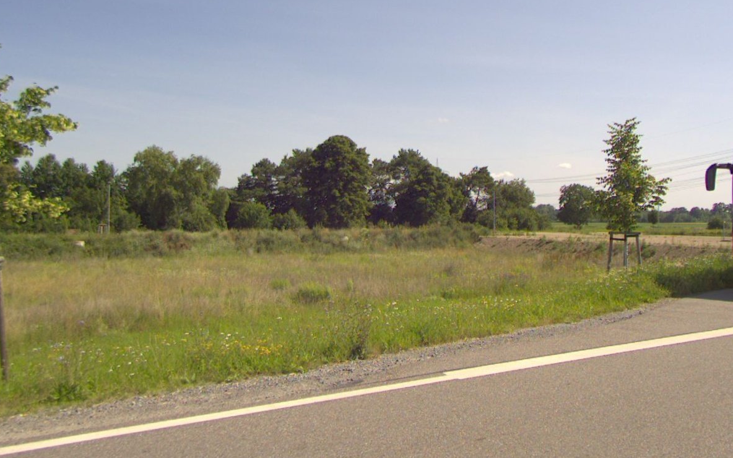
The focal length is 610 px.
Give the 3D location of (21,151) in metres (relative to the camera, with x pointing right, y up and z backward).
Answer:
(-3.64, 0.79, -6.31)

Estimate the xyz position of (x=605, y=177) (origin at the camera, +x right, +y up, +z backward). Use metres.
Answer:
(6.26, 1.29, -16.11)

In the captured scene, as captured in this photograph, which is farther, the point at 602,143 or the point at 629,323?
the point at 602,143

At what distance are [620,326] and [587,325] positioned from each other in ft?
1.22

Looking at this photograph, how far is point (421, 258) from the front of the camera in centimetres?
4504

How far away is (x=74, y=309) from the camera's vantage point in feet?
68.5

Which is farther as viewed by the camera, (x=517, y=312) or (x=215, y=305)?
(x=215, y=305)

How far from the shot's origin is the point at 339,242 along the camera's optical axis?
56.9m

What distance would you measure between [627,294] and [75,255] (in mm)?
40175

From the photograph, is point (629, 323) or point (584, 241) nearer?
point (629, 323)

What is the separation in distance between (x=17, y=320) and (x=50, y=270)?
1509 centimetres

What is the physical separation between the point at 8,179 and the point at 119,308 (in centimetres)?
1609

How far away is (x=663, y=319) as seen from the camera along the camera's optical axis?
26.6 feet

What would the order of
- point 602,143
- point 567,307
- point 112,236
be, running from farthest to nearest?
point 112,236 > point 602,143 > point 567,307

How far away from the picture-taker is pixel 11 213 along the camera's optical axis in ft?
19.8

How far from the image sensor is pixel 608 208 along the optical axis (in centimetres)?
1595

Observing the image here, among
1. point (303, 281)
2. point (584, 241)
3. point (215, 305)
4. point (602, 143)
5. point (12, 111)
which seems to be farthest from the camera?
point (584, 241)

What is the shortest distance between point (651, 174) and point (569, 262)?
26904mm

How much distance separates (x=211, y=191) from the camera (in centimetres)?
7723

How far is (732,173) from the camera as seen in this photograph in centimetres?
1304

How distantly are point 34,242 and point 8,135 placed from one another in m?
43.5

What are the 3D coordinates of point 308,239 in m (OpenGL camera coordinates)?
(-5.33, -0.88, -56.05)

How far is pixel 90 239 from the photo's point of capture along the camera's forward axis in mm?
47280
